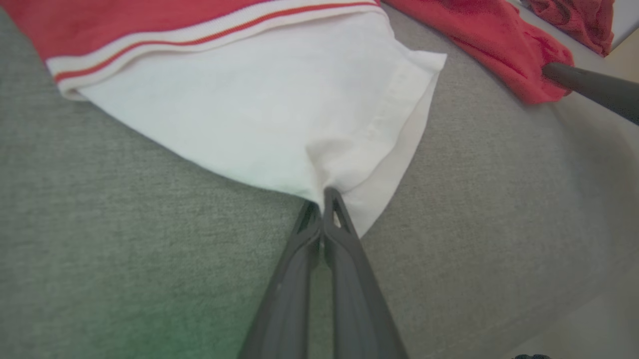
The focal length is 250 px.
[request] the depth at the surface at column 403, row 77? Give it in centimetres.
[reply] 13.4 cm
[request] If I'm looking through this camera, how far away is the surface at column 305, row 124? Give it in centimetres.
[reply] 10.7 cm
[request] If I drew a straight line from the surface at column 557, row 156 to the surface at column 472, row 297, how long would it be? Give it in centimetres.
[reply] 13.0 cm
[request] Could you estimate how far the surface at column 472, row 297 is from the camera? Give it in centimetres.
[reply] 11.9 cm
